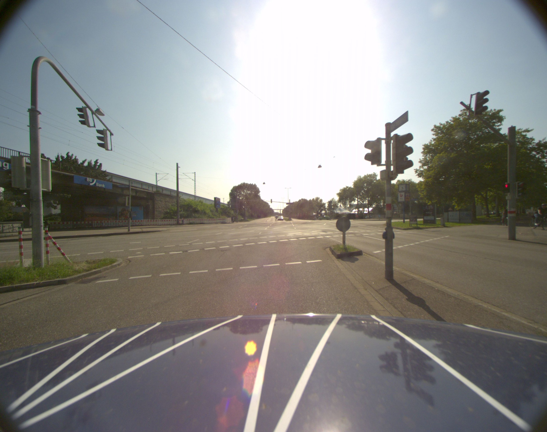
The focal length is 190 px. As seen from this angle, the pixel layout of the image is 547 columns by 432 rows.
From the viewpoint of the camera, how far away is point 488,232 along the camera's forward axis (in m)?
14.4

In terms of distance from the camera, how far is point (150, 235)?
1630cm

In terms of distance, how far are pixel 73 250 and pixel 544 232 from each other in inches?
1169

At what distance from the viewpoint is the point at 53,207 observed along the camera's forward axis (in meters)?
42.3

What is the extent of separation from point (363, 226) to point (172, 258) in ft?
71.3

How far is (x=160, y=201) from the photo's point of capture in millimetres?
37668

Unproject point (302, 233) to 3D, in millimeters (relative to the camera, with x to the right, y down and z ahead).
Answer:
(2271, 1251, 15864)

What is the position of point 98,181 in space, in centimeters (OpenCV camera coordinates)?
(-2209, -454, 2410)

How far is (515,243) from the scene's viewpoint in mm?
10407

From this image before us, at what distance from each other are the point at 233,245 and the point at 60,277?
6.51 m

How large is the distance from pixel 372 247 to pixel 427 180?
30.0 meters

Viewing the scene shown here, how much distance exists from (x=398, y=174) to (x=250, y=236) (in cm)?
1173

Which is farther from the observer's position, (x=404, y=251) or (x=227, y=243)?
(x=227, y=243)

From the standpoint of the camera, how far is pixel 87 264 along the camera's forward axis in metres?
6.41

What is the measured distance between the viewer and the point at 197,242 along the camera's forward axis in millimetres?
11829

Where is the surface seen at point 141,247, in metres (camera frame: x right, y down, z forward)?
(-7.18, 1.58, 10.34)

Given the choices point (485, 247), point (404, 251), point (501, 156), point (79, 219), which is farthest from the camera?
point (79, 219)

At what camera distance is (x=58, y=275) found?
200 inches

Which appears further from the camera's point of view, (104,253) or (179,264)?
(104,253)

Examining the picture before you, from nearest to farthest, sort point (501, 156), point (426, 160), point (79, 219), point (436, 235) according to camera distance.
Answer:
1. point (436, 235)
2. point (501, 156)
3. point (79, 219)
4. point (426, 160)

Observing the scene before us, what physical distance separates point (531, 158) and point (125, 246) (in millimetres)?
45131

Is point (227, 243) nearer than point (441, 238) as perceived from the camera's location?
Yes

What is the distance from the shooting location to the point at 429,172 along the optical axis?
30.4 m
